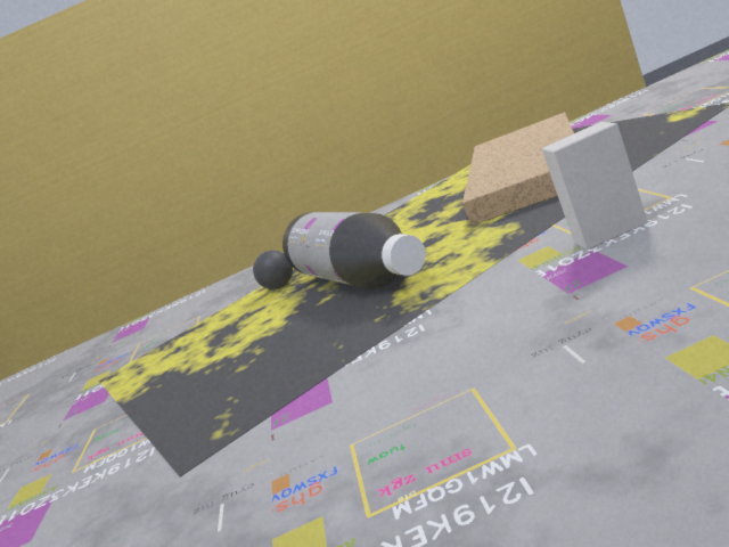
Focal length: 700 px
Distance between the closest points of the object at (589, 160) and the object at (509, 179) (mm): 111
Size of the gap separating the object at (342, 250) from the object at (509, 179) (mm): 75
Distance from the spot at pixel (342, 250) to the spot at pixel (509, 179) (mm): 179
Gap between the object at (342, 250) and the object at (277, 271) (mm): 12
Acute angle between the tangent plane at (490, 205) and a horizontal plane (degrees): 90
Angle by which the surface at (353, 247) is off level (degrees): 59
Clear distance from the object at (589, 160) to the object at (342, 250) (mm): 103
